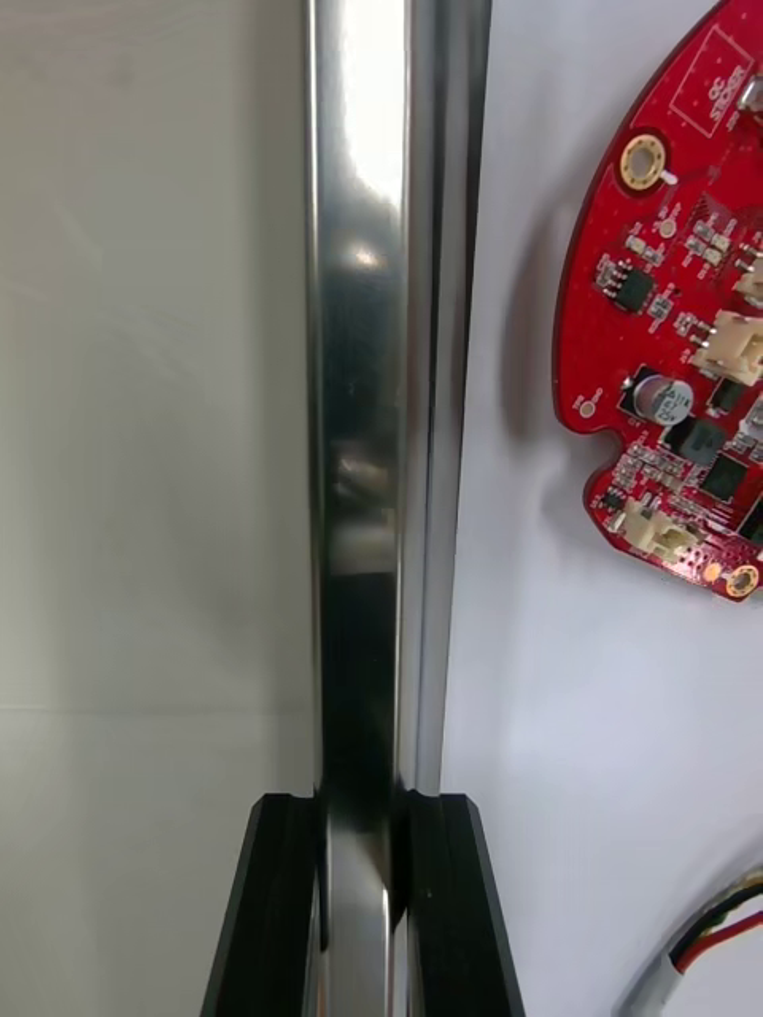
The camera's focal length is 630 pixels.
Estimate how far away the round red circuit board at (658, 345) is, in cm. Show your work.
True span ≈ 7.5 cm
Edge pixels: (658, 70), (658, 568)
Span in pixels = 568 - 70 = 498 px
Depth = focal length × true span / span in pixels = 630 × 7.5 / 498 = 9.5 cm
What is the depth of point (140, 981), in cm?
14.9
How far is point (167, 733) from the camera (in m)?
0.127
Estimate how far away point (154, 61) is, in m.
0.091
